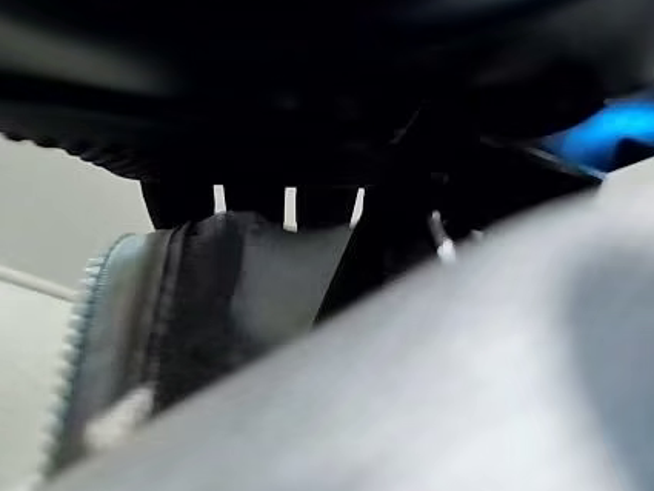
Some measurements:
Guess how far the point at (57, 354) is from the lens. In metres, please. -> The point at (57, 354) sits about 0.228 m away.
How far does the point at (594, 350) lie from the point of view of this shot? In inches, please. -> 4.5 in.
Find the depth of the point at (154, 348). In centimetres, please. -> Approximately 12.2 cm.
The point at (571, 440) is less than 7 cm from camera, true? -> nope
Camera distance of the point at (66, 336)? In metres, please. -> I'd say 0.231 m.
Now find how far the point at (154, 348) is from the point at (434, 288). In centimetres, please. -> It's about 8.1 cm.
